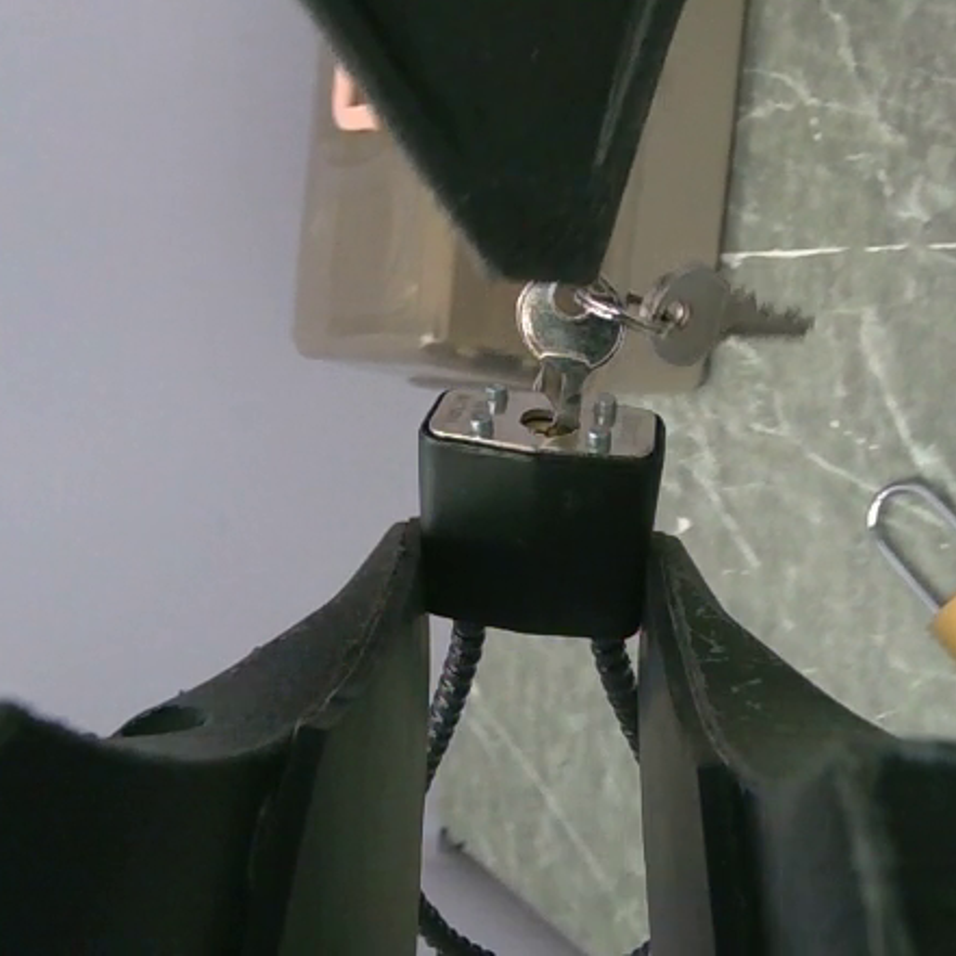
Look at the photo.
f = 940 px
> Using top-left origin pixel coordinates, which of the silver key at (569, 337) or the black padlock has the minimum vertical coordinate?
the silver key
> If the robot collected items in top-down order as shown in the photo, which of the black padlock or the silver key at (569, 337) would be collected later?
the black padlock
